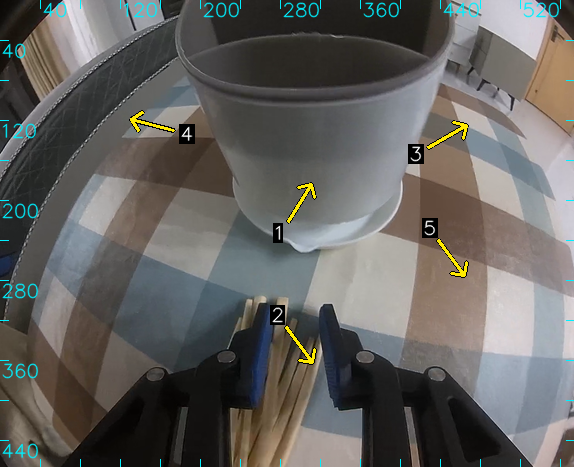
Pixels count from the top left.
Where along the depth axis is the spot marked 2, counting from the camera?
4.4 inches
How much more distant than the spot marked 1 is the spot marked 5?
1.5 inches
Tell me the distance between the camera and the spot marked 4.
23.9 inches
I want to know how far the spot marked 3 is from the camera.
8.2 inches
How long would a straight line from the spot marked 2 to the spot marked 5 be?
4.6 inches
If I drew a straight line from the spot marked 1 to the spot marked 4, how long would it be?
32.6 inches
